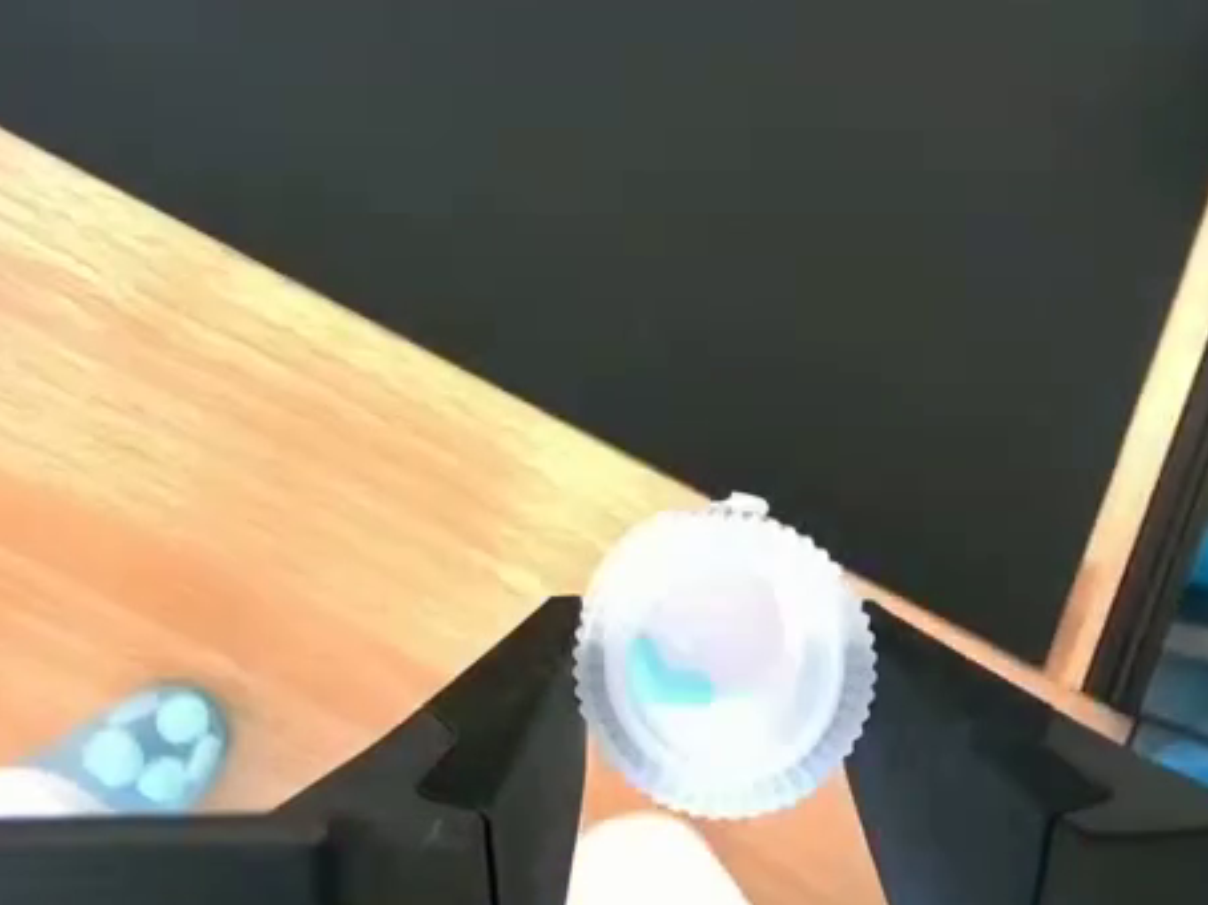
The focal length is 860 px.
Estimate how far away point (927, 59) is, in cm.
23.0
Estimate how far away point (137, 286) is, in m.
0.152
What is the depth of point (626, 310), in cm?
21.5
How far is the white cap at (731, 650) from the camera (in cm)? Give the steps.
Physical size ≈ 3.1 cm
Edge pixels: (617, 765), (826, 556)
Size in pixels = √((826 - 617)² + (765 - 556)²) = 296 px
Distance from the camera = focal length × physical size / size in pixels = 860 × 3.1 / 296 = 9.0 cm
